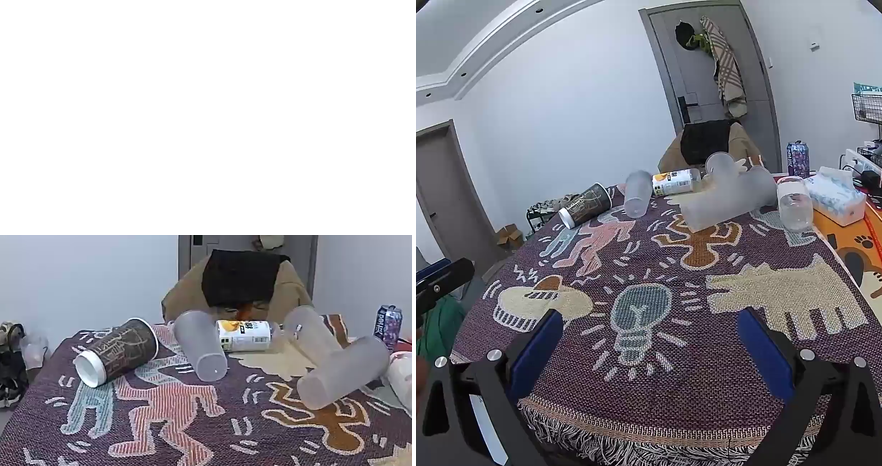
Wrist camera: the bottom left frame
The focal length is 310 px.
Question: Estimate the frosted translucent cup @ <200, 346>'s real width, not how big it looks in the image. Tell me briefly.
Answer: The frosted translucent cup @ <200, 346> is roughly 2.7 inches across.

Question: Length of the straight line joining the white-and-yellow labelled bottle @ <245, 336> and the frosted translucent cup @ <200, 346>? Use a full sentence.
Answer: The vector from the white-and-yellow labelled bottle @ <245, 336> to the frosted translucent cup @ <200, 346> has a length of 4.7 inches.

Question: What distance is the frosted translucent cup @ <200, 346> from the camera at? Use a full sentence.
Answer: The frosted translucent cup @ <200, 346> has a depth from the camera of 20.8 inches.

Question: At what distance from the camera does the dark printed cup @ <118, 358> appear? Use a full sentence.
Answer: The camera's distance to the dark printed cup @ <118, 358> comes out to 19.3 inches.

